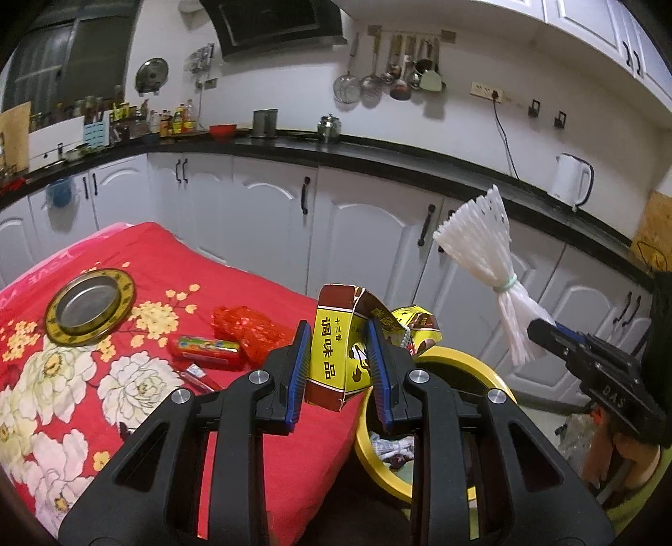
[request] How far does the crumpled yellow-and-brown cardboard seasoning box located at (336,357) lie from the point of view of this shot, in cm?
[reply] 10.2 centimetres.
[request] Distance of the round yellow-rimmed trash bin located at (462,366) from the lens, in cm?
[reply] 38.5 centimetres.
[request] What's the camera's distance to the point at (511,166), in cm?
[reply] 90.9 centimetres.
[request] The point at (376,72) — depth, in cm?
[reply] 98.0 centimetres.
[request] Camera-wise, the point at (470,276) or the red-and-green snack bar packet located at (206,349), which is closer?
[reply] The red-and-green snack bar packet located at (206,349).
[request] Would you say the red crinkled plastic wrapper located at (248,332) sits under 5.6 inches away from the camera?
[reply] No.
